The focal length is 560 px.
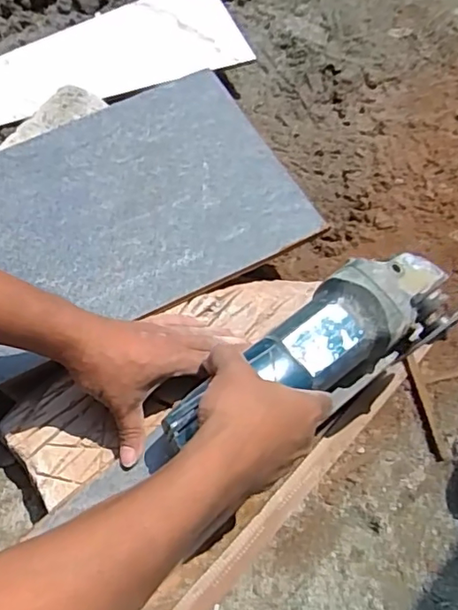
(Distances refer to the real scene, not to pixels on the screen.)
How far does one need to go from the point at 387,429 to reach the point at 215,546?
0.685 ft

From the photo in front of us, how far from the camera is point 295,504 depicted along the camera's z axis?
0.511 meters

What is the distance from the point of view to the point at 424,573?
0.501 metres

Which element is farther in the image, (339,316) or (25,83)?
(25,83)

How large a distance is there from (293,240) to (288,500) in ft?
0.795

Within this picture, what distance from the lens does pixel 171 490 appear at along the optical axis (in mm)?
298

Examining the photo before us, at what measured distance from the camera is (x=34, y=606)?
23.5 cm

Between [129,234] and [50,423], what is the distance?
0.623ft

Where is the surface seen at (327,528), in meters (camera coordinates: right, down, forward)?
(0.092, 0.211, 0.519)

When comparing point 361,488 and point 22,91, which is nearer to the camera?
point 361,488

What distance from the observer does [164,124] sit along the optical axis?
1.959ft

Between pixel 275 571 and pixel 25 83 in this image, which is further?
pixel 25 83

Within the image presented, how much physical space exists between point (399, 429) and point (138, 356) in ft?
0.972

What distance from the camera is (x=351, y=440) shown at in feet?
1.797

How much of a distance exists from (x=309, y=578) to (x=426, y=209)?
1.441ft

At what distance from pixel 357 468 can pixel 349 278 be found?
20.2 centimetres

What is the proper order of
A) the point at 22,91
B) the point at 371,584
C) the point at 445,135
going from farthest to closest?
the point at 445,135 > the point at 22,91 > the point at 371,584

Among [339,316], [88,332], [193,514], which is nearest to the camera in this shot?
[193,514]

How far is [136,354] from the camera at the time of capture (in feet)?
1.363

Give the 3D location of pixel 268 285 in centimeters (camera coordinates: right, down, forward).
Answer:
(3.6, -1.6, 55.9)

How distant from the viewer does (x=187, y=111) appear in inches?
23.92

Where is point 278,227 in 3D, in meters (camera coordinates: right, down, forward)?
(0.044, -0.070, 0.554)

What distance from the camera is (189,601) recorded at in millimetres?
452
